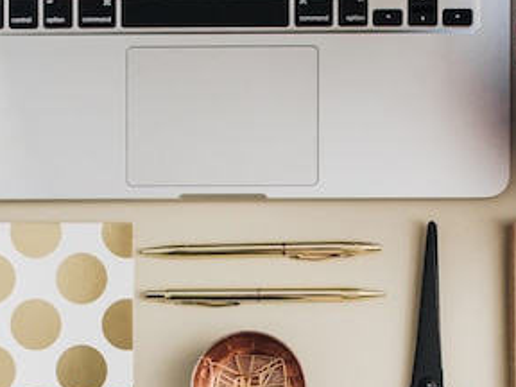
[request] distance from camera to the laptop key @ 205,11?
(A) 171.1cm
(B) 84.1cm
[reply] (B)
[request] The gold polka dot notebook @ 42,359 to the gold pen @ 269,249, how far?
(A) 1.7cm
(B) 3.5cm
(C) 7.0cm
(D) 14.1cm
[reply] (D)
[request] how far away is the gold polka dot notebook @ 42,359 from the camera in this shot
(A) 169.0cm
(B) 86.0cm
[reply] (B)
[request] Tell me the distance from the camera to the gold pen @ 269,249.
(A) 139.0cm
(B) 85.9cm
[reply] (B)
[request] How far into the scene is the point at 504,99, counting from the camera?
(A) 43.0cm
(B) 84.8cm
(C) 167.2cm
(D) 329.7cm
[reply] (B)
[request] Give the depth of the point at 267,249 relative to the camera.
(A) 85.9cm
(B) 138.4cm
[reply] (A)
[request] For this image, determine the depth of the point at 79,346.
(A) 23.0cm
(B) 11.9cm
(C) 44.5cm
(D) 86.1cm
[reply] (D)
[request] Judging from the image, how far is the laptop key @ 205,11 from the point at 79,346?
(A) 29.3cm
(B) 19.7cm
(C) 43.4cm
[reply] (B)
